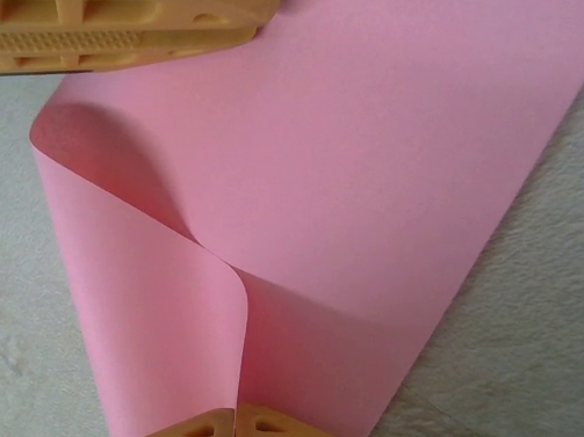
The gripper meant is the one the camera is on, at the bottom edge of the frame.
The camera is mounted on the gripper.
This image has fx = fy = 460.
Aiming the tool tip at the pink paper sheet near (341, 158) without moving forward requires two centimetres right and five centimetres up.
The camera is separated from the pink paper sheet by eight centimetres.
